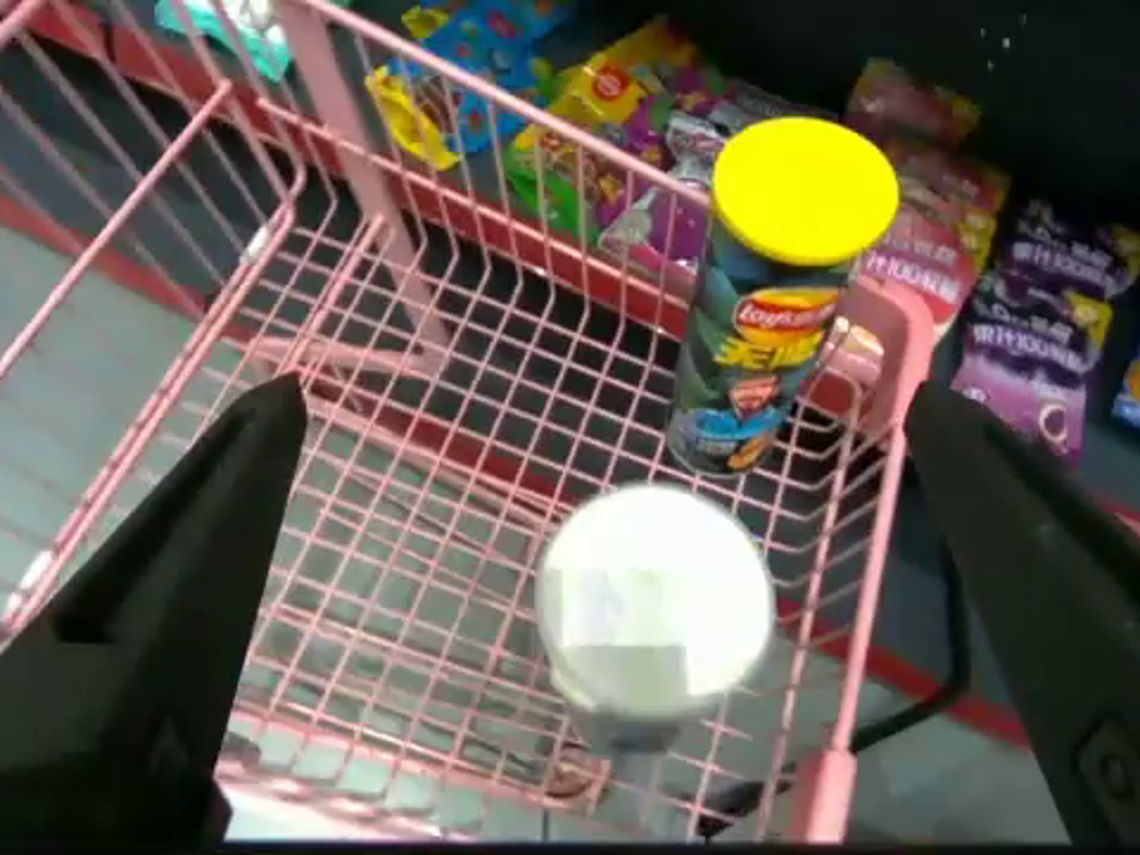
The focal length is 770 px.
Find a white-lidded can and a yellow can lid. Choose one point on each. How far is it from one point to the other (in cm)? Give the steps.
White-lidded can: at (656, 594), depth ≈ 22.2 cm
Yellow can lid: at (803, 176), depth ≈ 29.3 cm
Difference in the image plane ≈ 16.0 cm
Depth difference = 29.3 - 22.2 = 7.1 cm
Total distance = sqrt(difference in the image plane^2 + depth difference^2) = sqrt(16.0^2 + 7.1^2) = 17.5 cm
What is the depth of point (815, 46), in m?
0.713
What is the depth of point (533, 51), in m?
0.728
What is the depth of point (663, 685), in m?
0.213
